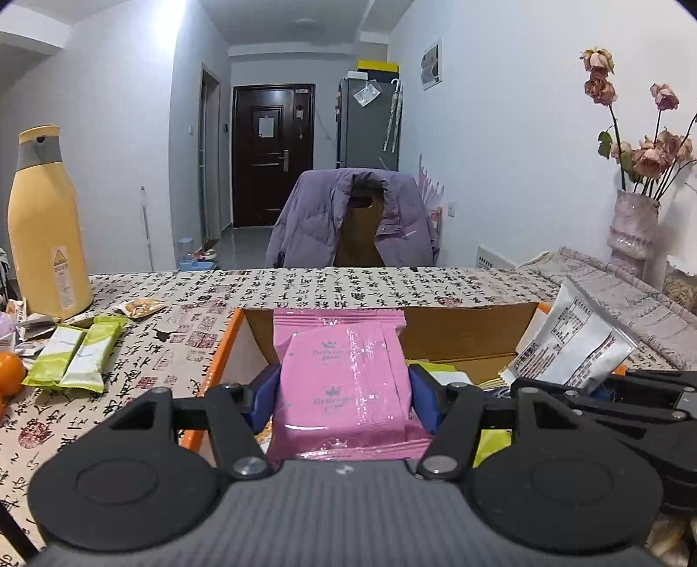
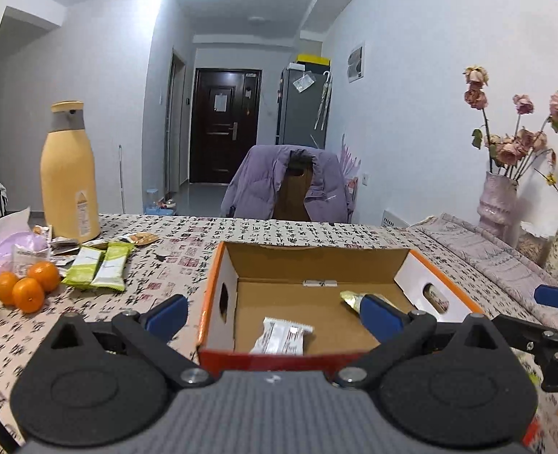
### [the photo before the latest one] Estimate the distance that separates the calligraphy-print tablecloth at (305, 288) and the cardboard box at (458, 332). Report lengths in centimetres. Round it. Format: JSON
{"estimate_cm": 27}

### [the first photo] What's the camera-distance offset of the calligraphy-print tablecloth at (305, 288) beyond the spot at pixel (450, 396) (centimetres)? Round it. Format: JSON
{"estimate_cm": 42}

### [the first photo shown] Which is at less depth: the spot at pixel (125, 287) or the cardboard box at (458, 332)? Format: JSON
{"estimate": "cardboard box at (458, 332)"}

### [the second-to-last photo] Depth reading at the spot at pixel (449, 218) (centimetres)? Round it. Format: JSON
{"estimate_cm": 186}

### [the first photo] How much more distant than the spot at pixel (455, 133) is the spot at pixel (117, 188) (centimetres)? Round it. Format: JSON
{"estimate_cm": 42}

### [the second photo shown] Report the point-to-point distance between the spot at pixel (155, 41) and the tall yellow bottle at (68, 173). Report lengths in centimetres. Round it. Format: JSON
{"estimate_cm": 261}

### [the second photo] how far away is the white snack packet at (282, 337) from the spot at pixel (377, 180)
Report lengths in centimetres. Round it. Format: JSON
{"estimate_cm": 170}

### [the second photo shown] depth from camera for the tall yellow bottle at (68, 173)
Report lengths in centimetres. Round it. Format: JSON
{"estimate_cm": 42}

